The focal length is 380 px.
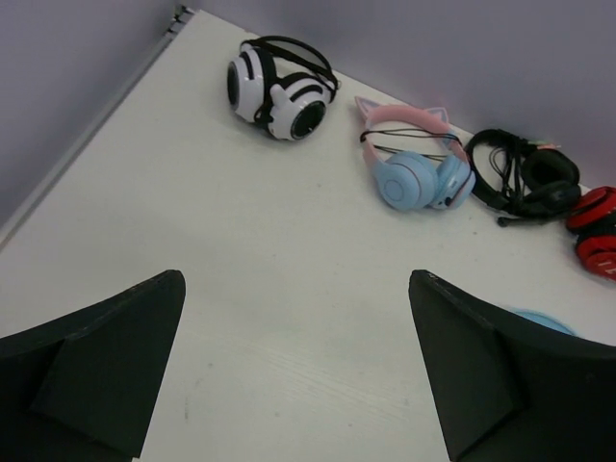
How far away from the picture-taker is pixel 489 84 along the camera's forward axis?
0.596 metres

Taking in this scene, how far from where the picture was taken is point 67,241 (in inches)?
17.18

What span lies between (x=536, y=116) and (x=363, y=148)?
0.296 m

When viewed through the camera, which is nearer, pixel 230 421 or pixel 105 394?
pixel 105 394

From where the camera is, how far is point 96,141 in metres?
0.495

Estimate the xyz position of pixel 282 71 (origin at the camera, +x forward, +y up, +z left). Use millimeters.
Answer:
(519, 228, 39)

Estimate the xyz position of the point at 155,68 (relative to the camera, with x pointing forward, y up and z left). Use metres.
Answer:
(0.566, 0.254, 0.236)

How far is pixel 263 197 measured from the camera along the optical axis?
20.58 inches

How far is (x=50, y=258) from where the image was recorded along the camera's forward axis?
0.424 m

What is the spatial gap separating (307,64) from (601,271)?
0.564 meters

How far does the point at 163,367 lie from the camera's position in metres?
0.130

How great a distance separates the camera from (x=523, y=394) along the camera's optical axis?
70 millimetres

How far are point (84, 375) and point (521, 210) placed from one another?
25.06 inches

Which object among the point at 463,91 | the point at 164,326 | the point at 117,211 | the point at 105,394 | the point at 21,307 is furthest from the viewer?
the point at 463,91

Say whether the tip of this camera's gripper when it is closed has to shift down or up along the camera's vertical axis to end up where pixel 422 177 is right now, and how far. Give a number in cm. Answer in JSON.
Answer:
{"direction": "up", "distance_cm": 9.6}

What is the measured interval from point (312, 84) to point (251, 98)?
8.4 cm

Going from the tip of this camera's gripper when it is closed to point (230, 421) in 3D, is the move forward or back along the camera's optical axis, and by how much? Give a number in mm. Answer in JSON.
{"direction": "forward", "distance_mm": 253}

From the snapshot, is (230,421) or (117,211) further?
(117,211)

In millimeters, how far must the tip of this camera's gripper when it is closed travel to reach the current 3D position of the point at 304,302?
335

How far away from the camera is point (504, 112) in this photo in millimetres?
628

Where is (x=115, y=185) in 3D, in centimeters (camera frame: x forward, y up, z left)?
(47.8, 6.5, 24.9)

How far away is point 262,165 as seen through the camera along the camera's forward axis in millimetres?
545

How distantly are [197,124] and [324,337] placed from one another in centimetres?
34.9

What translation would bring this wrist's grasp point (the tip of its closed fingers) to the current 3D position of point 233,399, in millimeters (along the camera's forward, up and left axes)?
(263, -164, 79)

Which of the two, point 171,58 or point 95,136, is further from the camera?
point 171,58

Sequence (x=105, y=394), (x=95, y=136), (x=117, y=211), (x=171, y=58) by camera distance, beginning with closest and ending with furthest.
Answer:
(x=105, y=394) → (x=117, y=211) → (x=95, y=136) → (x=171, y=58)

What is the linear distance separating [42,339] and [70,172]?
1.542 ft
